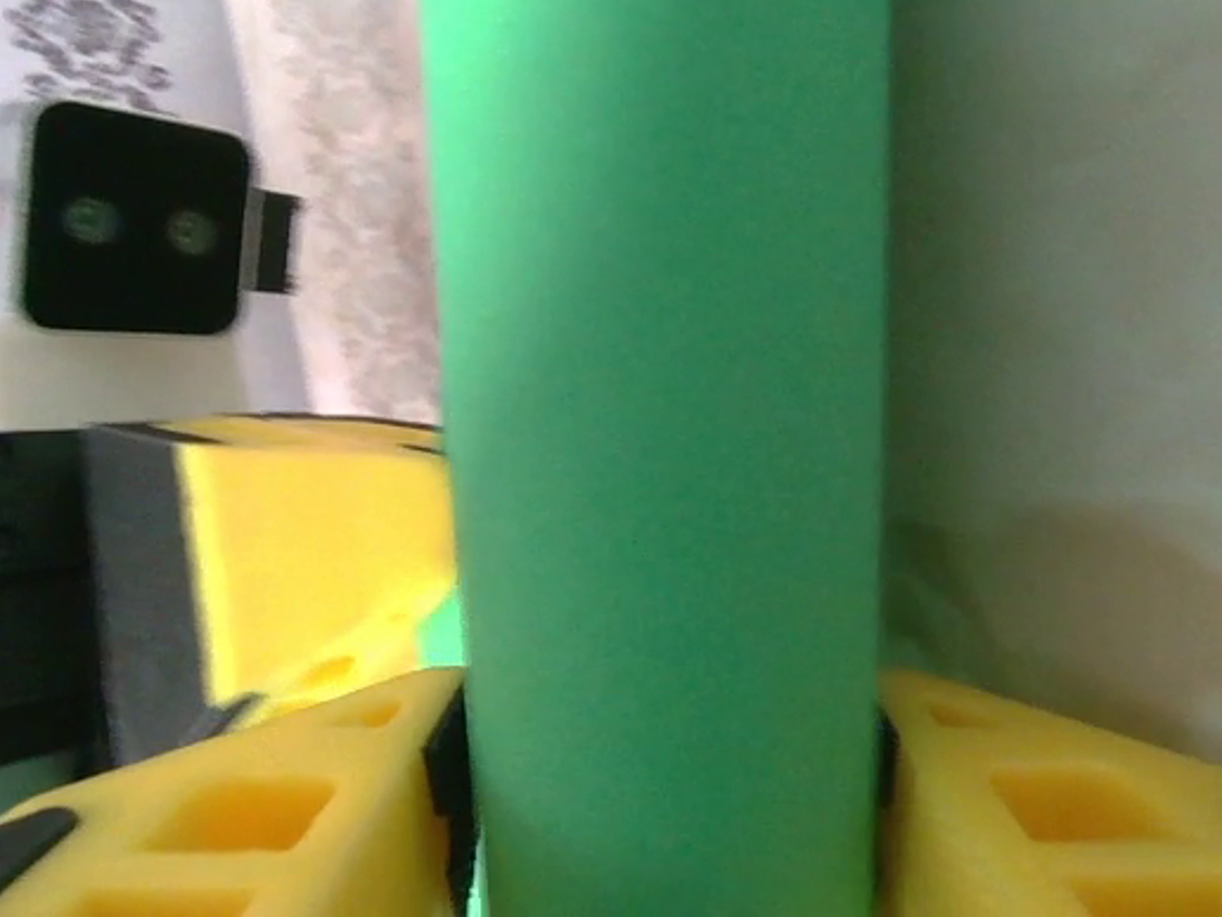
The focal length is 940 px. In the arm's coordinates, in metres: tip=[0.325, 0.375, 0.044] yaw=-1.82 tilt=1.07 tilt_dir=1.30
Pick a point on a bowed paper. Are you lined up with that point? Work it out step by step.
Bowed paper: pixel (659, 254)
Going straight down, the gripper lands at: (907, 608)
Error right in the image ≈ 0.008 m (measured parallel to the ground, though from here the point appears left of the landing spot)
Error up in the image ≈ 0.050 m
Image right, in the arm's axes = (cos(yaw), sin(yaw)) = (cos(-1.82), sin(-1.82)) = (-0.247, -0.969)
Image up, in the arm's axes = (-sin(yaw), cos(yaw)) = (0.969, -0.247)
Move = error right × image right + error up × image up = 0.008 × (-0.247, -0.969) + 0.050 × (0.969, -0.247) = (0.046, -0.020) m
New position = tip + move = (0.325, 0.375) + (0.046, -0.020) = (0.371, 0.355) m
Length of the move = √(0.046² + (-0.020)²) = 0.050 m
Lined up (within 0.02 m)? 0.050 ≥ 0.02, so no
